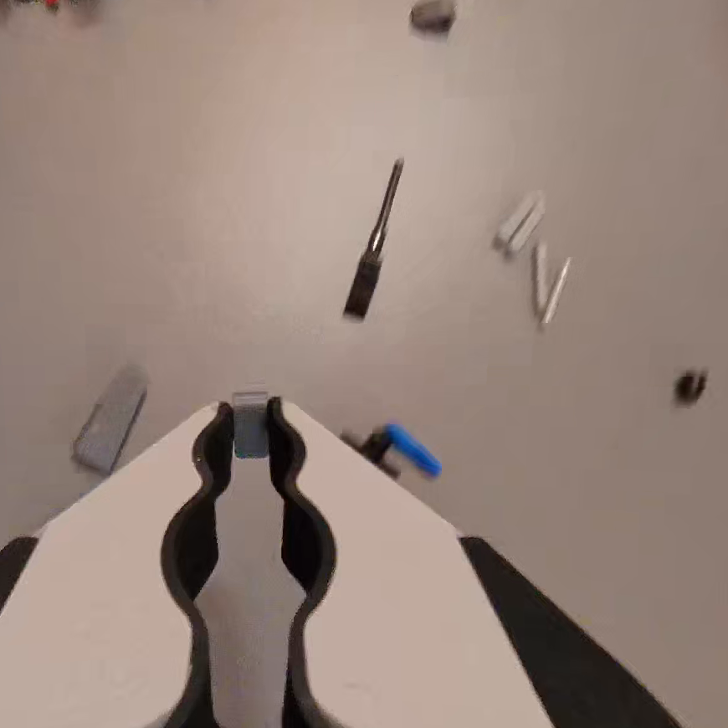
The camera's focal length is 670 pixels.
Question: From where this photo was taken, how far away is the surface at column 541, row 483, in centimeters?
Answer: Looks like 24.3 cm.

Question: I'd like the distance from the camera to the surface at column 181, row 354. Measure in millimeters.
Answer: Its depth is about 231 mm.

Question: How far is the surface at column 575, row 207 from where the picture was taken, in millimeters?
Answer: Somewhere near 271 mm.

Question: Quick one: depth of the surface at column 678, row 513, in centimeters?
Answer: It's 24.9 cm away.

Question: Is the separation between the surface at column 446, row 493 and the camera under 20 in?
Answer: yes

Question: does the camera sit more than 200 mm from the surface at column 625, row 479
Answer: yes

